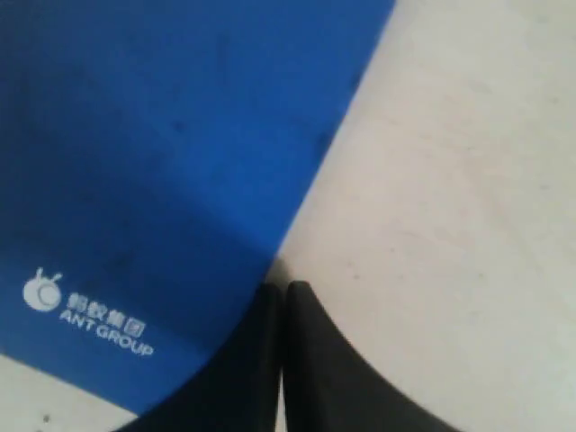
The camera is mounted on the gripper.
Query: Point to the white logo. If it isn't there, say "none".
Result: column 91, row 310
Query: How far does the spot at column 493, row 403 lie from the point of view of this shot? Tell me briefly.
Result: It's roughly 125 millimeters from the lens.
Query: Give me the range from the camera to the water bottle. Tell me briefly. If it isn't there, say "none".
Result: none
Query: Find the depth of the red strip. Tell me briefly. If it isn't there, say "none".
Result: none
